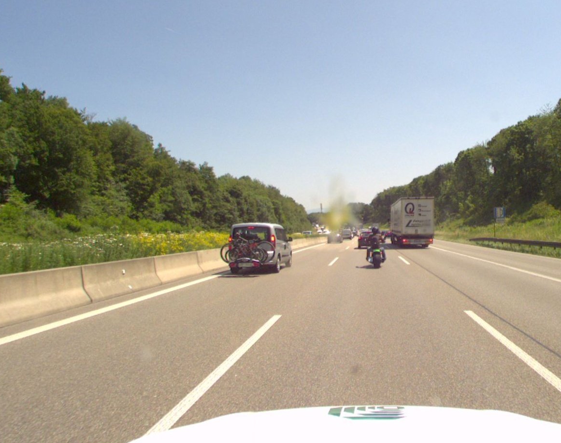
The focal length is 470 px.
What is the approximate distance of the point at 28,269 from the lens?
36.9ft

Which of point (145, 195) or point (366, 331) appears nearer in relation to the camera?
point (366, 331)

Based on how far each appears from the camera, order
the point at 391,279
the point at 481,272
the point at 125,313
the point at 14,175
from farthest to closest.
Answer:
the point at 14,175, the point at 481,272, the point at 391,279, the point at 125,313

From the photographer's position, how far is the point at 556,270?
14585 mm

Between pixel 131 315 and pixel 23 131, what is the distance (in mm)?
55663

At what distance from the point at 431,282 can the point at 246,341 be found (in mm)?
7632

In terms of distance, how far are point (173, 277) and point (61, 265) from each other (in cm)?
421

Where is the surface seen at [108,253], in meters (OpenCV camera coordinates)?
(-4.20, 0.81, 12.87)

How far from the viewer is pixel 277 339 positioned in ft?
21.9

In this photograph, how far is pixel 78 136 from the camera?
60.7m

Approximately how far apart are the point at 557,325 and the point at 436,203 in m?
29.1

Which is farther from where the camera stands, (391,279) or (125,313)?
(391,279)

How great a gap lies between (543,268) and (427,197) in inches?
757

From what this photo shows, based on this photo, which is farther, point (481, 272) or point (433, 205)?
point (433, 205)

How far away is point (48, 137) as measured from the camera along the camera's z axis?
190 ft

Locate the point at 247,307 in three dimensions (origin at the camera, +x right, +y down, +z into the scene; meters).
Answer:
(-0.57, 1.69, 9.50)

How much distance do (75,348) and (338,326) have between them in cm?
360

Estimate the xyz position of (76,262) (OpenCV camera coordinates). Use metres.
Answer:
(-4.59, 0.96, 11.89)

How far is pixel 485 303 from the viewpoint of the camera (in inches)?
344

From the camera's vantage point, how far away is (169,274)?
15.3 metres

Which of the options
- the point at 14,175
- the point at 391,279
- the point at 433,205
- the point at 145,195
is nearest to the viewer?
the point at 391,279

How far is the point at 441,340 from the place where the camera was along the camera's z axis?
5881 millimetres

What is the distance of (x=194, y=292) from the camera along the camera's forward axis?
1232cm
